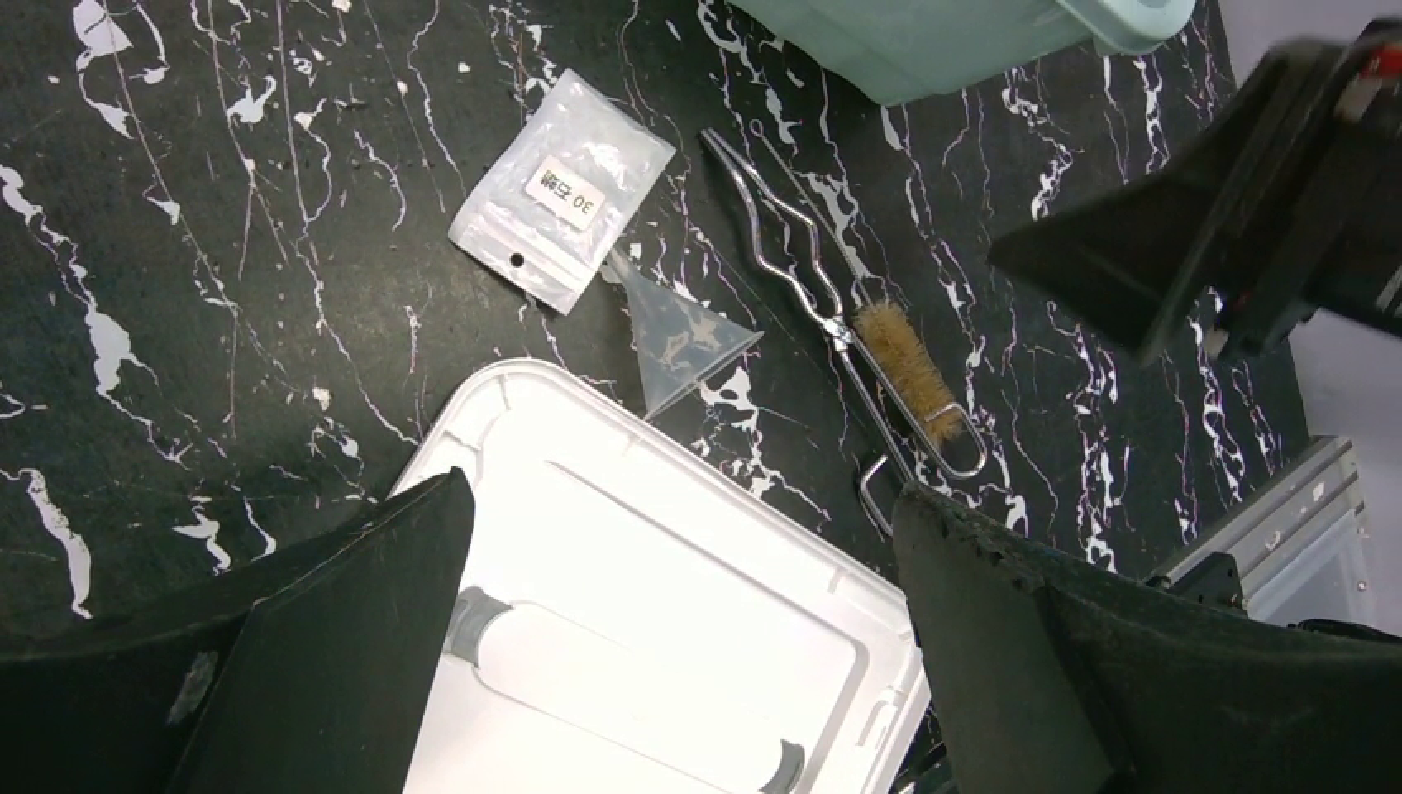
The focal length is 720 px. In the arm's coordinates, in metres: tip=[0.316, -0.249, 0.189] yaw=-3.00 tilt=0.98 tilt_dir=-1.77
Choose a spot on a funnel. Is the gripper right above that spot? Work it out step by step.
Funnel: at (688, 339)
Spot straight below the gripper: (504, 453)
Gap right in the image ≈ 0.085 m
Gap up in the image ≈ 0.051 m
Image right, in the arm's axes = (cos(yaw), sin(yaw)) = (cos(-3.00), sin(-3.00)) = (-0.990, -0.141)
Image up, in the arm's axes = (-sin(yaw), cos(yaw)) = (0.141, -0.990)
Move = gap right × image right + gap up × image up = 0.085 × (-0.990, -0.141) + 0.051 × (0.141, -0.990) = (-0.077, -0.062) m
Goal = tip + move = (0.316, -0.249) + (-0.077, -0.062) = (0.239, -0.311) m
Distance to move = √((-0.077)² + (-0.062)²) = 0.099 m
Lined up (within 0.02 m)? 0.099 ≥ 0.02, so no
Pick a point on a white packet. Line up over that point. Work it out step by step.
White packet: at (548, 210)
Spot straight below the gripper: (504, 453)
Gap right in the image ≈ 0.016 m
Gap up in the image ≈ 0.101 m
Image right, in the arm's axes = (cos(yaw), sin(yaw)) = (cos(-3.00), sin(-3.00)) = (-0.990, -0.141)
Image up, in the arm's axes = (-sin(yaw), cos(yaw)) = (0.141, -0.990)
Move = gap right × image right + gap up × image up = 0.016 × (-0.990, -0.141) + 0.101 × (0.141, -0.990) = (-0.002, -0.102) m
Goal = tip + move = (0.316, -0.249) + (-0.002, -0.102) = (0.314, -0.351) m
Distance to move = √((-0.002)² + (-0.102)²) = 0.102 m
Lined up to begin with (within 0.02 m)? 0.102 ≥ 0.02, so no
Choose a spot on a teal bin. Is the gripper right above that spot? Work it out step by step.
Teal bin: at (913, 48)
Spot straight below the gripper: (504, 453)
Gap right in the image ≈ 0.168 m
Gap up in the image ≈ 0.181 m
Image right, in the arm's axes = (cos(yaw), sin(yaw)) = (cos(-3.00), sin(-3.00)) = (-0.990, -0.141)
Image up, in the arm's axes = (-sin(yaw), cos(yaw)) = (0.141, -0.990)
Move = gap right × image right + gap up × image up = 0.168 × (-0.990, -0.141) + 0.181 × (0.141, -0.990) = (-0.141, -0.203) m
Goal = tip + move = (0.316, -0.249) + (-0.141, -0.203) = (0.175, -0.452) m
Distance to move = √((-0.141)² + (-0.203)²) = 0.247 m
Lined up (within 0.02 m)? 0.247 ≥ 0.02, so no
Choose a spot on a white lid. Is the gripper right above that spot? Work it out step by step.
White lid: at (698, 644)
Spot straight below the gripper: (504, 453)
Gap right in the image ≈ 0.093 m
Gap up in the image ≈ -0.093 m
Image right, in the arm's axes = (cos(yaw), sin(yaw)) = (cos(-3.00), sin(-3.00)) = (-0.990, -0.141)
Image up, in the arm's axes = (-sin(yaw), cos(yaw)) = (0.141, -0.990)
Move = gap right × image right + gap up × image up = 0.093 × (-0.990, -0.141) + (-0.093) × (0.141, -0.990) = (-0.105, 0.079) m
Goal = tip + move = (0.316, -0.249) + (-0.105, 0.079) = (0.211, -0.170) m
Distance to move = √((-0.105)² + 0.079²) = 0.131 m
Lined up (within 0.02 m)? 0.131 ≥ 0.02, so no
